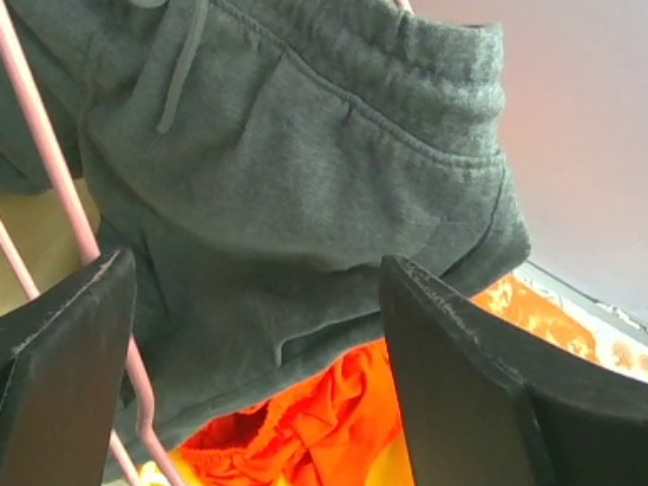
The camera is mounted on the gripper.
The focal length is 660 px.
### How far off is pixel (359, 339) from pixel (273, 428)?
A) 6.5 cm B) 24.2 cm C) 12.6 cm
B

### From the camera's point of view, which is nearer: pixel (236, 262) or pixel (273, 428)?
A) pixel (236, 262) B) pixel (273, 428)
A

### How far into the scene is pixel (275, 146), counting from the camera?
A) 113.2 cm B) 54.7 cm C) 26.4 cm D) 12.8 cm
C

